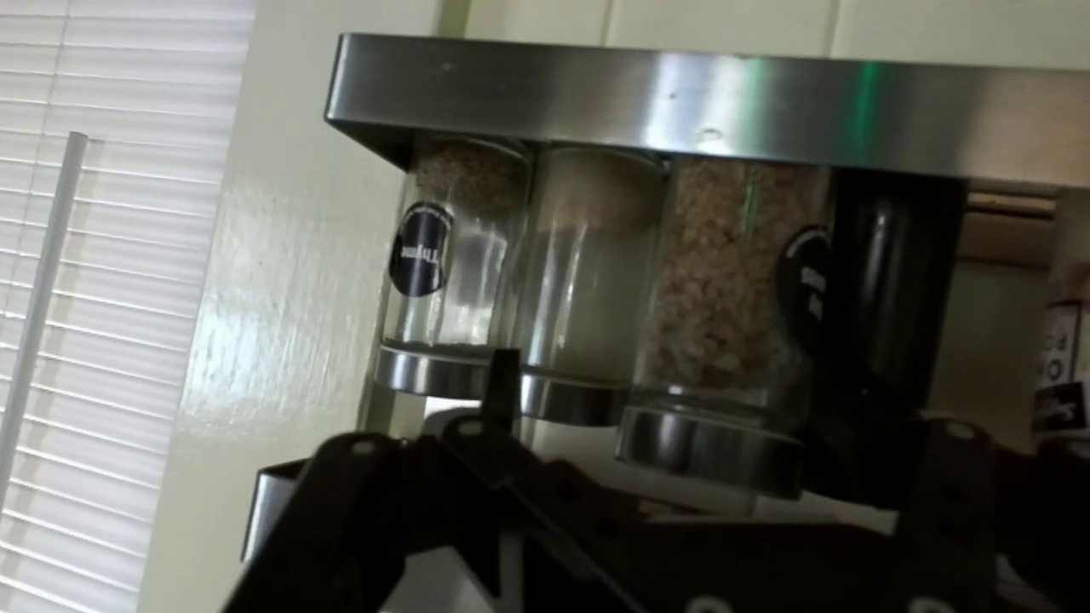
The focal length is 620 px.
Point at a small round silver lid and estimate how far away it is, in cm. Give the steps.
Pixel: (694, 443)
Opposite edges: (620, 426), (801, 467)
Apparent size = √((801 - 620)² + (467 - 426)²) = 186 px
Physical size ≈ 4.2 cm
Distance from the camera = focal length × physical size / apparent size = 620 × 4.2 / 186 = 14.0 cm
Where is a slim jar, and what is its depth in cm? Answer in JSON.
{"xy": [467, 181], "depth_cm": 21.2}
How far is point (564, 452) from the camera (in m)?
0.236
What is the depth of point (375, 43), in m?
0.172
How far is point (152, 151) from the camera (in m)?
0.416
